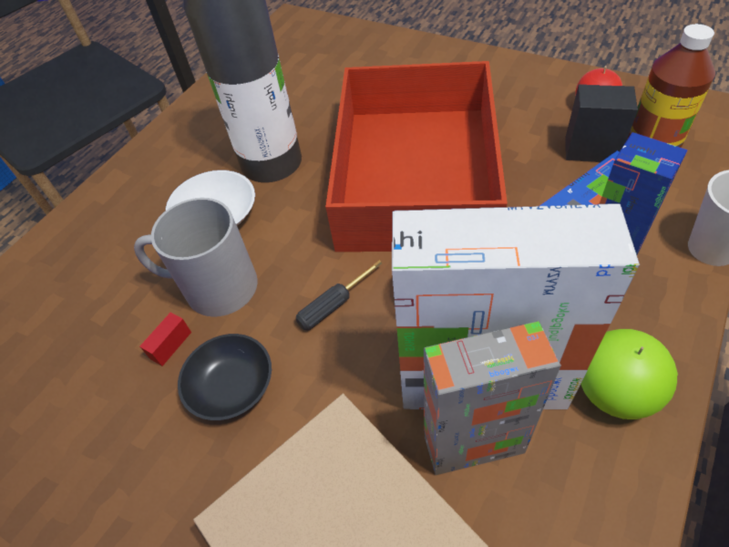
est. distance the bottle at 676,88 to the screwdriver at 328,302 = 47.1 centimetres
the mug at 210,272 distance from lens = 57.7 centimetres
the surface at 241,154 camera depth = 73.7 centimetres
closer to viewer the screwdriver at 328,302 vs the bin at 411,149 = The screwdriver
straight-line distance the bin at 411,149 to the mug at 210,272 = 34.5 centimetres
more remote of the bottle at 676,88 and the surface at 427,536 = The bottle at 676,88
the surface at 342,301 depth from viewpoint = 61.8 centimetres
lens-to-surface at 292,163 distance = 76.3 centimetres
